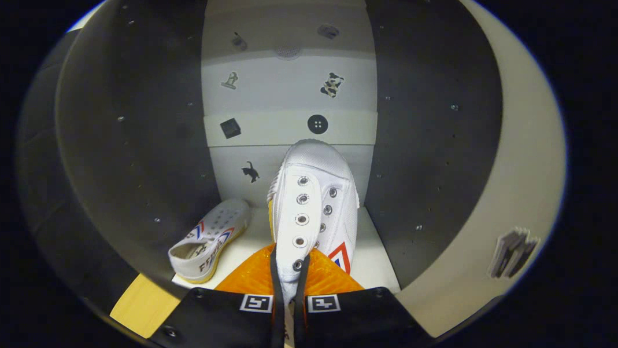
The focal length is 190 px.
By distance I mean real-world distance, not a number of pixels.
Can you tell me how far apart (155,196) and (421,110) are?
37.8 cm

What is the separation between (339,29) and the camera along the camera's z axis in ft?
0.846

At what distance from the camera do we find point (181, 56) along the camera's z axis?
0.212m

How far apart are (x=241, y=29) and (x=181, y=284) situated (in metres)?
0.528

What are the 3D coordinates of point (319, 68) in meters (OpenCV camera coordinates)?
(0.024, -0.221, 0.297)

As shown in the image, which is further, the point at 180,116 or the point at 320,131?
the point at 320,131

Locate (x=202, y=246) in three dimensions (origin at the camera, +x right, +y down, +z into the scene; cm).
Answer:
(-15.4, 12.4, 22.7)

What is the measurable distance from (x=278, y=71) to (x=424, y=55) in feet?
0.826

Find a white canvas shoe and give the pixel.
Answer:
(313, 196)

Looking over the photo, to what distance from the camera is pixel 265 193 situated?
41.3cm

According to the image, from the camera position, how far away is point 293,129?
1.145 ft

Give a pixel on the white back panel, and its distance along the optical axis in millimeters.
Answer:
[287,86], 312 millimeters

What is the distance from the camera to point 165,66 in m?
0.183

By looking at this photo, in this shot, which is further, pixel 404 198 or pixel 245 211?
pixel 245 211

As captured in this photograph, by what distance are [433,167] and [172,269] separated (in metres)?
0.402

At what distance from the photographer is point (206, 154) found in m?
0.349

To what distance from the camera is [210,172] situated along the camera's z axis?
0.369m

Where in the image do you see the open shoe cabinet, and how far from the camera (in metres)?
(437, 144), 0.167 metres

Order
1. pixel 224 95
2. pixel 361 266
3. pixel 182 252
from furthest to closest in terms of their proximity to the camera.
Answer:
pixel 224 95, pixel 361 266, pixel 182 252

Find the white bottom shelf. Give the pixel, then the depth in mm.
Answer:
(374, 260), 266 mm

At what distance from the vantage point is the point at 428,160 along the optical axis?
18.7 centimetres
